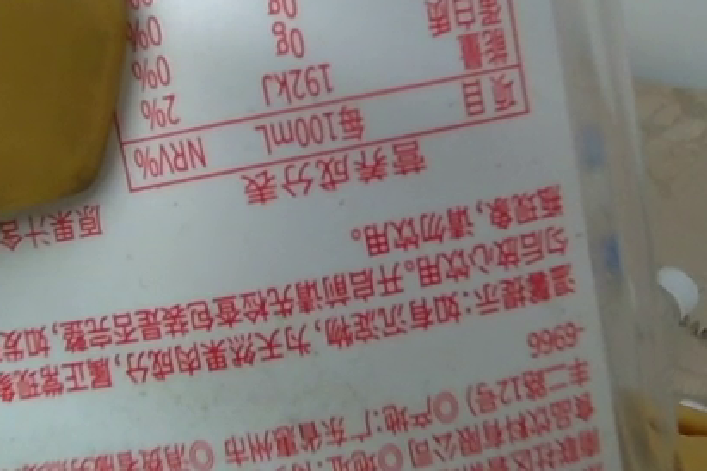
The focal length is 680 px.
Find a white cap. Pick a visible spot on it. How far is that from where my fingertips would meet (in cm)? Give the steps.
Where the fingertips would meet: at (360, 422), depth ≈ 9.4 cm
White cap: at (675, 281), depth ≈ 40.6 cm
Forward = object depth - fingertip depth = 40.6 - 9.4 = 31.2 cm
Right of the fingertips ≈ 19.2 cm
Down from the fingertips ≈ 2.8 cm
Straight-line distance = √(forward² + right² + down²) = √(31.2² + 19.2² + 2.8²) = 36.7 cm
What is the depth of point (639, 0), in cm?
59.8
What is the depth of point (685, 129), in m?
0.579
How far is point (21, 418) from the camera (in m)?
0.056
